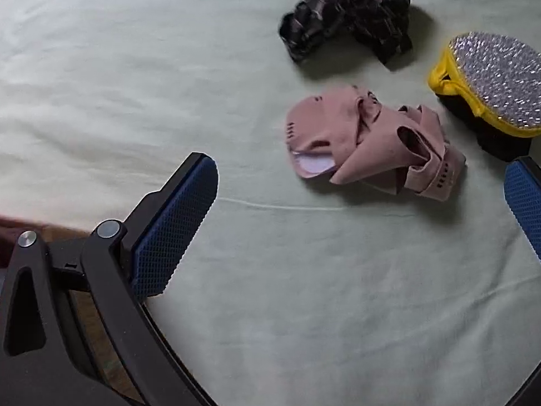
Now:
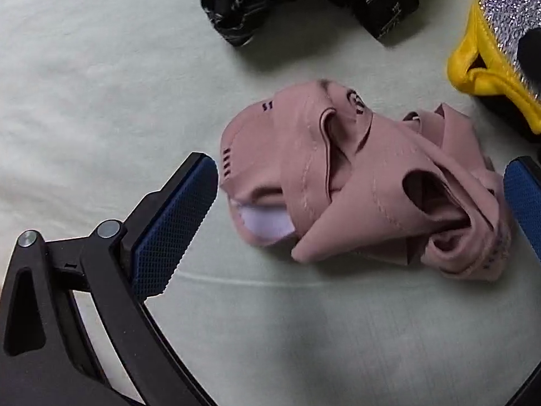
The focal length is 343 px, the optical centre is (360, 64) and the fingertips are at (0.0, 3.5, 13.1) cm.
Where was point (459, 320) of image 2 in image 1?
[428, 242]
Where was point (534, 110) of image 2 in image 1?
[476, 103]
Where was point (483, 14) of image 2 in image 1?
[451, 51]
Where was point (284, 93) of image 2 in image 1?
[330, 91]
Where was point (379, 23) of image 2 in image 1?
[387, 56]
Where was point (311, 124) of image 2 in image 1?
[349, 106]
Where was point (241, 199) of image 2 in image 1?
[300, 150]
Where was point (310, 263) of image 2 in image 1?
[340, 187]
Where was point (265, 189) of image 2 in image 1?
[318, 143]
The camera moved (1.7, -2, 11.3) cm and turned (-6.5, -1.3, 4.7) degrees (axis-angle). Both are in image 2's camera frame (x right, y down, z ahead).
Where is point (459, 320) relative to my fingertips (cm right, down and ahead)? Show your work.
Match in image 1: (428, 242)
Lens distortion: too large to triangulate
Depth by eye: about 12.0 cm
Right of the camera: about 4.6 cm
Down from the camera: about 11.8 cm
Offset = (right, down, depth) - fingertips = (4.6, 11.8, 12.0) - (0.0, 3.5, 13.1) = (4.6, 8.3, -1.1) cm
Would the fingertips close on that exact spot? no
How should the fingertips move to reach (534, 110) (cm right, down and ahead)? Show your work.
Match in image 1: (476, 103)
Lens distortion: too large to triangulate
Depth by eye: about 11.1 cm
Right of the camera: about 6.2 cm
Down from the camera: about 1.7 cm
Offset = (right, down, depth) - fingertips = (6.2, 1.7, 11.1) - (0.0, 3.5, 13.1) = (6.2, -1.8, -2.0) cm
Would the fingertips close on that exact spot? no
